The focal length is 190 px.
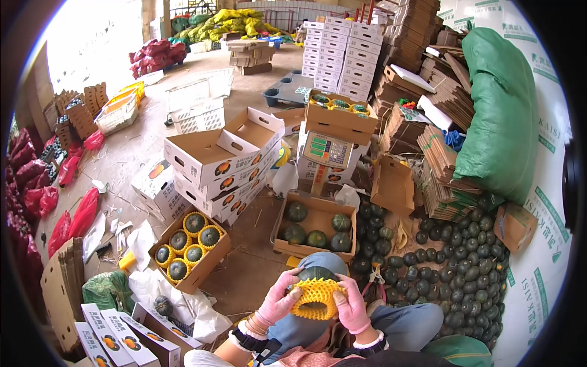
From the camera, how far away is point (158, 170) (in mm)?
789

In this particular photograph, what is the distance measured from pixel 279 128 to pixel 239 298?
32.28 inches

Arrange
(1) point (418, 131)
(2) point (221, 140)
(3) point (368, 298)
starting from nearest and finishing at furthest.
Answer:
(3) point (368, 298) < (2) point (221, 140) < (1) point (418, 131)

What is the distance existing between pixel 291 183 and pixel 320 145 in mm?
329

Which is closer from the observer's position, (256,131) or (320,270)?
(320,270)

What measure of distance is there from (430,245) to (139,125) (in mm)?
2891

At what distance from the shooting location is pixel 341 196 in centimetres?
98.4

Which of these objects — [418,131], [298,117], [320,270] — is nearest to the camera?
[320,270]

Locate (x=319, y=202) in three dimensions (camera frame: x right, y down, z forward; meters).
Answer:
(0.144, 0.077, 0.882)

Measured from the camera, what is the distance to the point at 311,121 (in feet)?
2.765

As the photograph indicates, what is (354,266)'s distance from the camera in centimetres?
81.4

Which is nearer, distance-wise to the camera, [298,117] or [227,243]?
[227,243]

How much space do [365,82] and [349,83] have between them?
5.22 inches

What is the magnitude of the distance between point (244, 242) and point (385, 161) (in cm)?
96.4

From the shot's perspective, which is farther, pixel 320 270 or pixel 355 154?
pixel 355 154

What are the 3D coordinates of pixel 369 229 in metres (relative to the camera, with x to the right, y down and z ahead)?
(0.426, 0.232, 0.918)

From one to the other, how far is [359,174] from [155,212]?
1.290 meters

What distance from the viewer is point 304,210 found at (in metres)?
0.865

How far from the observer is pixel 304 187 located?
1223mm

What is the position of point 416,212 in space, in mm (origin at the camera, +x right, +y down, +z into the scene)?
(832, 177, 1021)

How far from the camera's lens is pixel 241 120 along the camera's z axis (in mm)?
1008

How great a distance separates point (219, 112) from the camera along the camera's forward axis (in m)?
1.290

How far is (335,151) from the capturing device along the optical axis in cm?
85.7
